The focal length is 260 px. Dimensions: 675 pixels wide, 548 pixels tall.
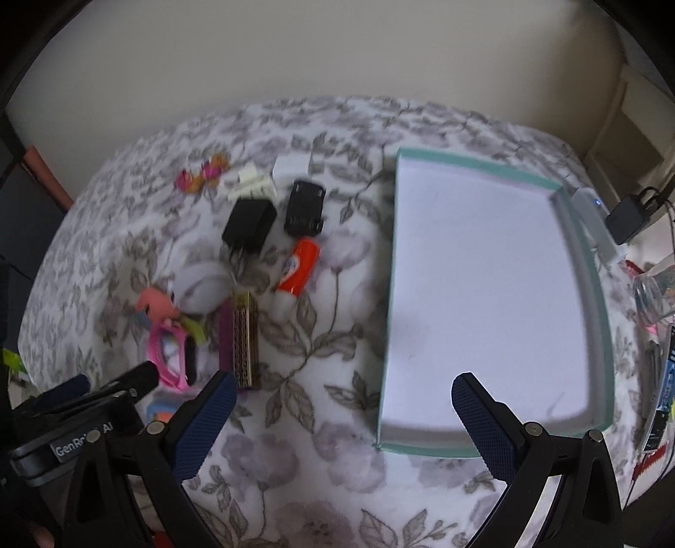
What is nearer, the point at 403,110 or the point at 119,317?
the point at 119,317

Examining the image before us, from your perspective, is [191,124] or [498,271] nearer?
[498,271]

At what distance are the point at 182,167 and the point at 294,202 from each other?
0.931 feet

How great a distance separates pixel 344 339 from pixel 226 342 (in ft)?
0.326

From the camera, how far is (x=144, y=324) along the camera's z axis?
21.0 cm

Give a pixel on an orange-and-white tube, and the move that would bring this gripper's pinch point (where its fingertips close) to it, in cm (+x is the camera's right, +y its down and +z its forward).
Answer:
(300, 266), offset (-3.6, -6.2, 8.3)

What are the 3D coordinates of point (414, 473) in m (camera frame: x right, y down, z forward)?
(0.053, 0.131, 0.156)

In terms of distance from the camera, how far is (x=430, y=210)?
0.247 metres

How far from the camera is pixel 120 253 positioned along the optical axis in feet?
0.911

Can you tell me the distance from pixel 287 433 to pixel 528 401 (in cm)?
20.0

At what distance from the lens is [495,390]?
172 millimetres

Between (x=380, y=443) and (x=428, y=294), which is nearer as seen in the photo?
(x=380, y=443)

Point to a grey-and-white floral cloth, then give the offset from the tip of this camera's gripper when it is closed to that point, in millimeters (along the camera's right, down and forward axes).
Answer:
(321,455), offset (-17, 82, 40)

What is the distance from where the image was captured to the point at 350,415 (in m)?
0.181

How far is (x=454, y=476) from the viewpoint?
0.150 m

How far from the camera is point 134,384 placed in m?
0.106

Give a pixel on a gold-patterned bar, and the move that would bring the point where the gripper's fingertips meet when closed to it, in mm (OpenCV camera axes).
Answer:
(247, 342), offset (-75, -2, 61)

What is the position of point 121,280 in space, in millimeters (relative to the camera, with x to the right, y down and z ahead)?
(-298, -23, 256)

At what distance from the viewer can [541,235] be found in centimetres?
22.5

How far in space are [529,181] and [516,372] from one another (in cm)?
23.5

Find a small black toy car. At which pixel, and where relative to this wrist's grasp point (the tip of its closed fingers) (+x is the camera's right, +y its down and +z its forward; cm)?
(305, 207), offset (-3.7, -12.3, 10.8)
